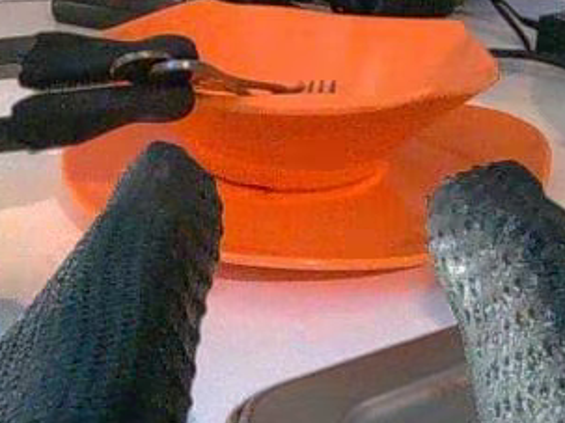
Question: If you stretched a string from pixel (38, 267) straight to pixel (202, 192), how long would it be?
Answer: I'd say 19.2 centimeters.

Question: How distant is pixel (379, 54) from pixel (258, 183)?
Answer: I get 12.1 centimeters.

Question: Is it pixel (383, 68) or pixel (232, 161) that's closer to the camera?
Answer: Pixel (232, 161) is closer to the camera.

Question: Let me know the depth of pixel (38, 267).
Answer: Approximately 27.3 centimeters.

